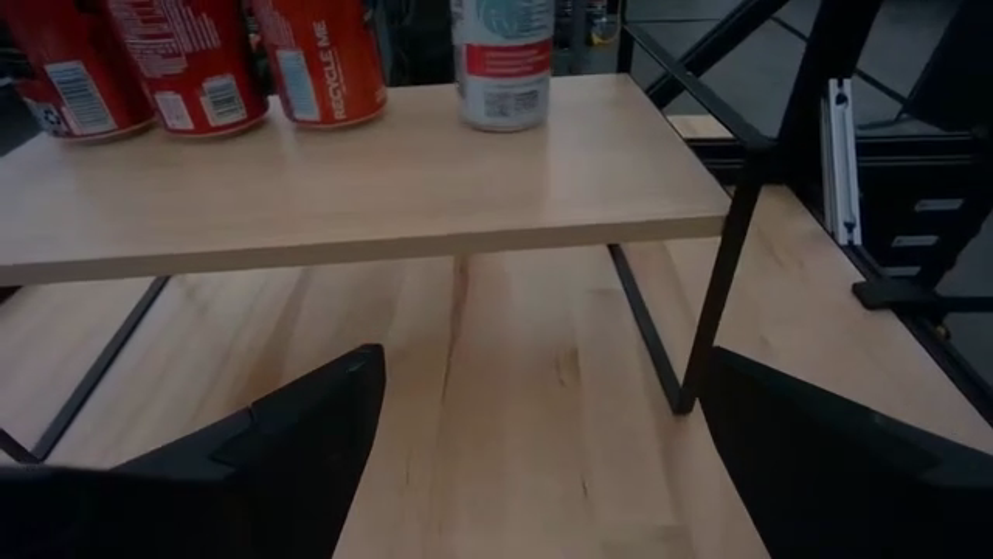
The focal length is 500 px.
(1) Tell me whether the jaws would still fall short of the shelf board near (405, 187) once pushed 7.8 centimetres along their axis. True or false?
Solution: true
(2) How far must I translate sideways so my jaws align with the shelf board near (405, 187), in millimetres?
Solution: 58 left
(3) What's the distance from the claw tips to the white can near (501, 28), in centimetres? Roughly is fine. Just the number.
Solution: 21
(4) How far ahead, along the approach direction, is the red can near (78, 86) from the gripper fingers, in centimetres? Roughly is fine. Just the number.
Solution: 21
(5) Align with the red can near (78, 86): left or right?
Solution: left
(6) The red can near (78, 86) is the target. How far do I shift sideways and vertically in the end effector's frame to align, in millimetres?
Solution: 250 left and 65 up
